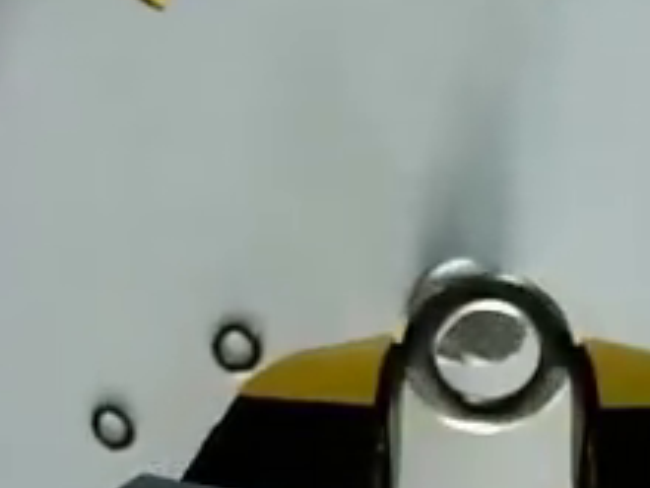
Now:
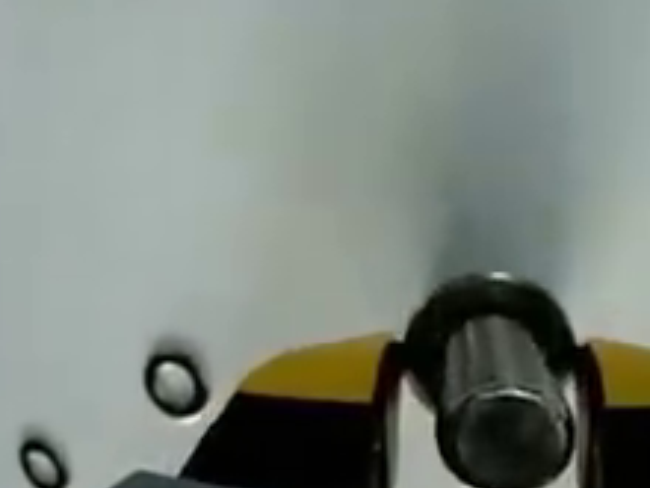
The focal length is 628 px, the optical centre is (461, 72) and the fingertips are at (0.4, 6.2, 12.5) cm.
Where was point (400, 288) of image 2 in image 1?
[406, 285]
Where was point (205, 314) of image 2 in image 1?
[253, 297]
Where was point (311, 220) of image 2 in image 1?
[340, 231]
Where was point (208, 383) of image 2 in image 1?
[258, 347]
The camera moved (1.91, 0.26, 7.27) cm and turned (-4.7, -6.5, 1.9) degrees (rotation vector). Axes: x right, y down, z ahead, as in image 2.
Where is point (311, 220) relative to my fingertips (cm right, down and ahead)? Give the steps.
Match in image 1: (340, 231)
Lens distortion: small
With the camera's turn undone = (340, 231) rotated by (4.7, 6.5, -1.9) degrees = (418, 178)
Disparity in x = 418 − 311 = 107 px
Pixels from centre = 418 − 461 = -43 px
Depth = (focal length × move right − pixels from centre × move ahead) / disparity = (628 × 1.91 − (-43) × 7.27) / 107 = (1199.48 − (-312.61)) / 107 = 1512.09 / 107 = 14.1 cm
Right of the camera ≈ -3.5 cm
Down from the camera ≈ 3.5 cm
From the fingertips = (right, down, depth) − fingertips = (-3.5, 3.5, 14.1) − (0.4, 6.2, 12.5) = (-3.9, -2.7, 1.6) cm
Would closing now pinch that exact spot? no
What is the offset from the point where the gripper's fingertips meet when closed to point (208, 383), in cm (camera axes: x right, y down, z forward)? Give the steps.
Match in image 1: (258, 347)
Lens distortion: too large to triangulate
Depth by eye ≈ 13.2 cm
Right of the camera ≈ -6.2 cm
Down from the camera ≈ 7.6 cm
From the fingertips = (right, down, depth) − fingertips = (-6.2, 7.6, 13.2) − (0.4, 6.2, 12.5) = (-6.6, 1.4, 0.7) cm
Would closing now pinch that exact spot? no
